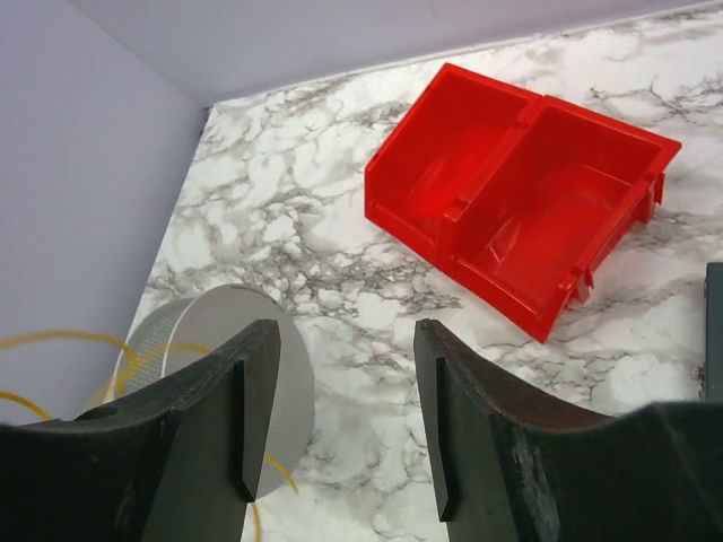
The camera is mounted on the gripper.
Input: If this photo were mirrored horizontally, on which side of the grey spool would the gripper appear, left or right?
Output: left
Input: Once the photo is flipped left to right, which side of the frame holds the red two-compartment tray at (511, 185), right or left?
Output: left
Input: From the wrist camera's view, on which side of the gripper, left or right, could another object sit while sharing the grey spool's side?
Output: left
